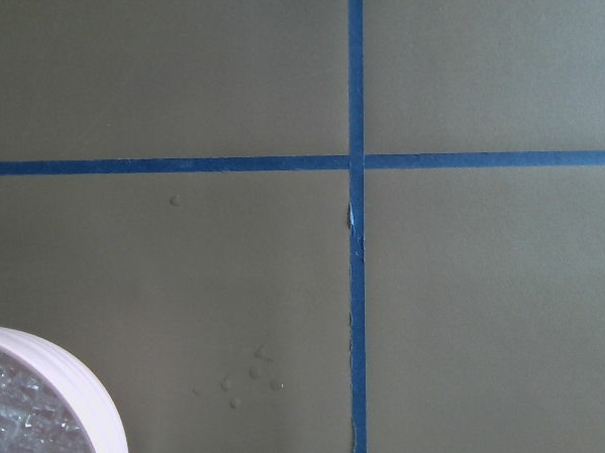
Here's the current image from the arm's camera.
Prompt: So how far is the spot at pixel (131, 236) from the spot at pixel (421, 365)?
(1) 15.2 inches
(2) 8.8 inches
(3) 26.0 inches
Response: (2)

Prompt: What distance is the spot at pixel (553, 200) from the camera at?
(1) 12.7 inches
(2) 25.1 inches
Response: (1)

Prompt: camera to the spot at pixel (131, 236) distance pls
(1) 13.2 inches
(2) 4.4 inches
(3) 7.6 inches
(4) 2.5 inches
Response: (1)

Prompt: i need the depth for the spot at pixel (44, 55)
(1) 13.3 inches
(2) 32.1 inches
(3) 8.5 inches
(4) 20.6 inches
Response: (1)

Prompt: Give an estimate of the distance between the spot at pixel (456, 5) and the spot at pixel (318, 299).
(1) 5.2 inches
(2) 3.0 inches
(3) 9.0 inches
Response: (3)

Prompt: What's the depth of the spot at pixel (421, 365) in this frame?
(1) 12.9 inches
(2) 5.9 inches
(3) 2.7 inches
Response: (1)

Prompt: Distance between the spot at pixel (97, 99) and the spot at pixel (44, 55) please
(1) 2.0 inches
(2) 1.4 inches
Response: (1)

